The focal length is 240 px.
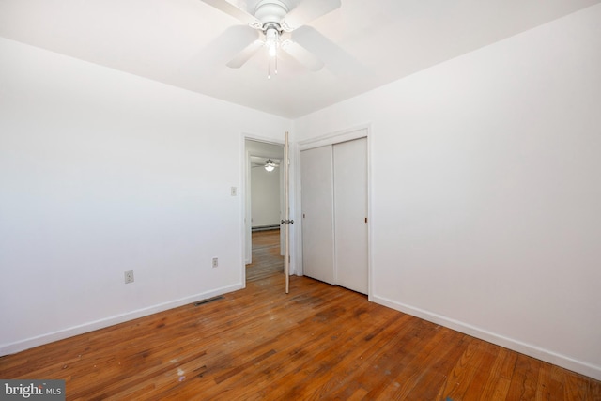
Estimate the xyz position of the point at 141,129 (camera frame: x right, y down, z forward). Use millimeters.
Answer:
(-1684, -755, 2592)

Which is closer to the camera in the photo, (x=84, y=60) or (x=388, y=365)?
(x=388, y=365)

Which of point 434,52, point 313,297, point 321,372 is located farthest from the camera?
point 313,297

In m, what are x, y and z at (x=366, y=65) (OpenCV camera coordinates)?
(0.63, -1.28, 2.32)

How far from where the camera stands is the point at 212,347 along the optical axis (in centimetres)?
206

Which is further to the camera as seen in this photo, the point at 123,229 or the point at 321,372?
the point at 123,229

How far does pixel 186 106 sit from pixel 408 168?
2.61 metres

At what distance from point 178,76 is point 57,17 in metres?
0.94

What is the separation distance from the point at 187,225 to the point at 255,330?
1.43m

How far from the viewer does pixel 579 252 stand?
1712 mm

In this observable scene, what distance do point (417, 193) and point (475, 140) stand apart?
680 mm

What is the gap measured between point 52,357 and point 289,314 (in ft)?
6.44

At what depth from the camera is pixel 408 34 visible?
73.9 inches

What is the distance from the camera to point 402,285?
265cm

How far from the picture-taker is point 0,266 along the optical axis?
1.94 meters

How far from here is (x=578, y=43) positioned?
170 cm

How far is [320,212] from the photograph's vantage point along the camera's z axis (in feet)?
11.8

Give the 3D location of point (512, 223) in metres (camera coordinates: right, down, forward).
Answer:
(1.71, 0.19, 1.97)

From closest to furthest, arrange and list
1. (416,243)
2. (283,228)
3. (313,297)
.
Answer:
(416,243) → (313,297) → (283,228)

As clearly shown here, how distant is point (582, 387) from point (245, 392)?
2.17 meters

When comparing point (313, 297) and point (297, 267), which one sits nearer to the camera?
point (313, 297)

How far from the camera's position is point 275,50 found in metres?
1.60

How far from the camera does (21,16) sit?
169 centimetres
